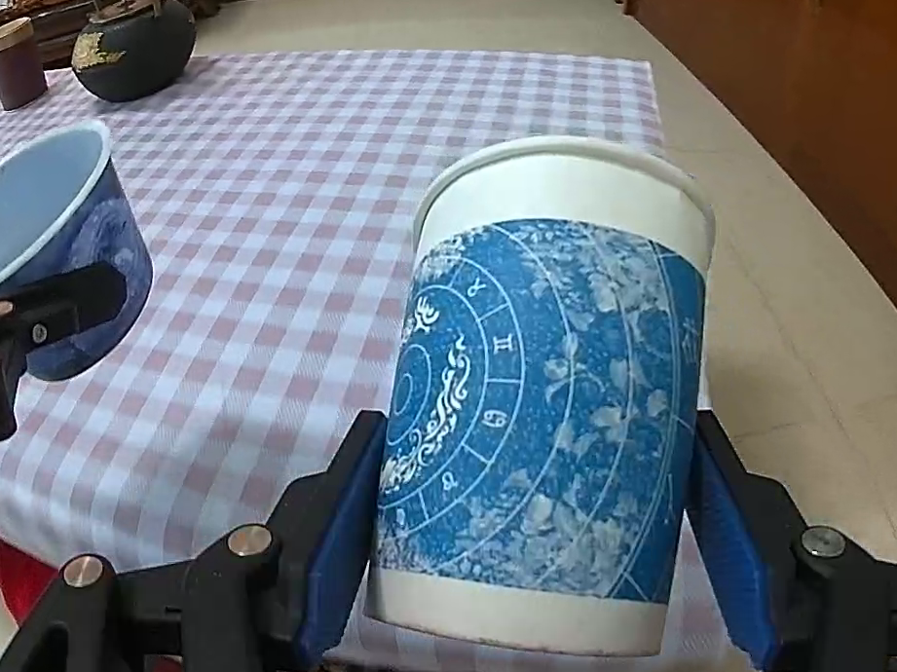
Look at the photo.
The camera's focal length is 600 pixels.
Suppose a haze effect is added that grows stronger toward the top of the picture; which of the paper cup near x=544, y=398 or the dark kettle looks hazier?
the dark kettle
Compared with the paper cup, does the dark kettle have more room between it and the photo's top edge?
no
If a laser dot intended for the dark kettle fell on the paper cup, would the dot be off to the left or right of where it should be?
right
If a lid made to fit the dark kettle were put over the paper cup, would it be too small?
no
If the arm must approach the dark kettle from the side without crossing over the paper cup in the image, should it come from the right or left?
left
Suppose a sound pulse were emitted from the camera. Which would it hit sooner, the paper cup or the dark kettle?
the paper cup
